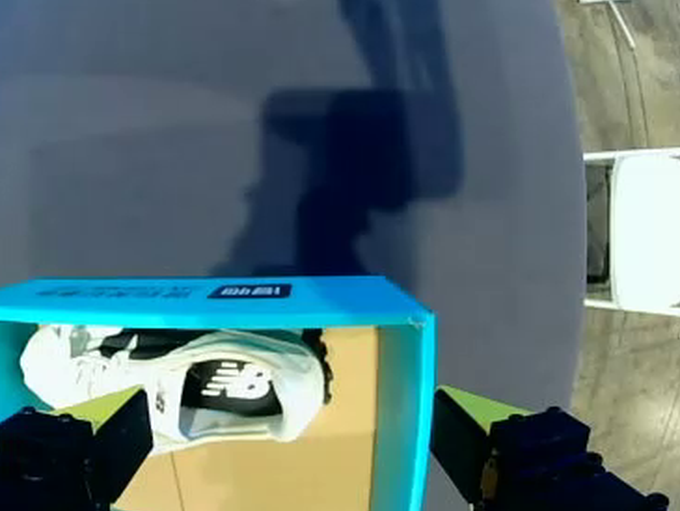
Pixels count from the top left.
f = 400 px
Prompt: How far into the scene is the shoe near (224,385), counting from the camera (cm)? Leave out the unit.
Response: 30.4

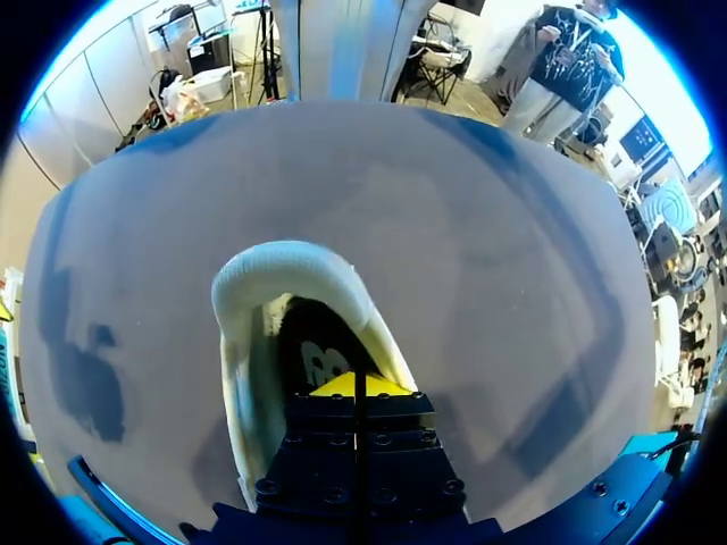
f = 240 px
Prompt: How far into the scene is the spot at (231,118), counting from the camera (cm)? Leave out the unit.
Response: 23.4

